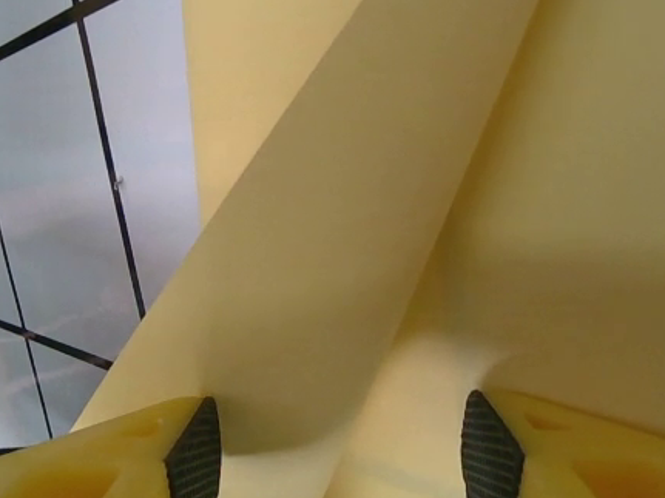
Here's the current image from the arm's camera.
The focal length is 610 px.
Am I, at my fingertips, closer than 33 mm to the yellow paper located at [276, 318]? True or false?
true
